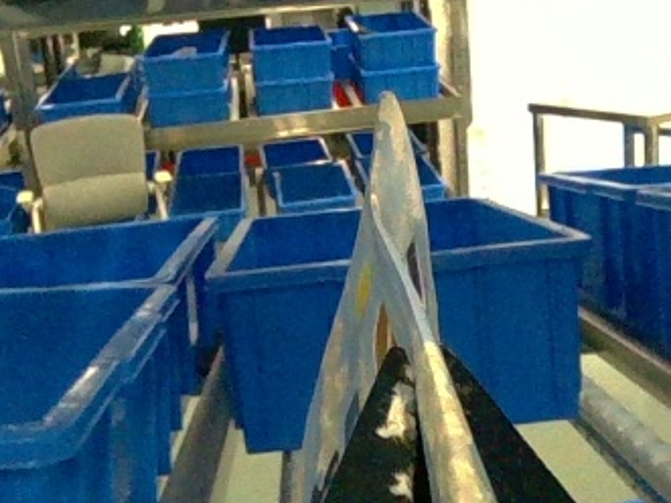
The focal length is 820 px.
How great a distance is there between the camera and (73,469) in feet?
1.351

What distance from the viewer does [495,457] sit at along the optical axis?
78 millimetres

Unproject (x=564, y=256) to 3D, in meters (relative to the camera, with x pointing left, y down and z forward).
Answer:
(-0.211, 0.004, 0.752)

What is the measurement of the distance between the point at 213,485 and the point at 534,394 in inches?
12.02

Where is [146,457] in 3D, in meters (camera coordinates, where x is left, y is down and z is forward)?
(0.134, 0.146, 0.593)

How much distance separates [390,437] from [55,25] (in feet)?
3.410

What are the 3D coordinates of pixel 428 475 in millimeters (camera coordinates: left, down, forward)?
(-9, 22, 80)

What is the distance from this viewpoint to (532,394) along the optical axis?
2.548ft

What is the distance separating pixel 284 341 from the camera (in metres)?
0.751

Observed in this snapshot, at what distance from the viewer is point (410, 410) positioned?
85 millimetres

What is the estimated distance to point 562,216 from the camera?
41.42 inches

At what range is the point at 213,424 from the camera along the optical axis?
786mm

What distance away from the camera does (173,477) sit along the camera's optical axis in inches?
27.07

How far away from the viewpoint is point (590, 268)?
39.35 inches
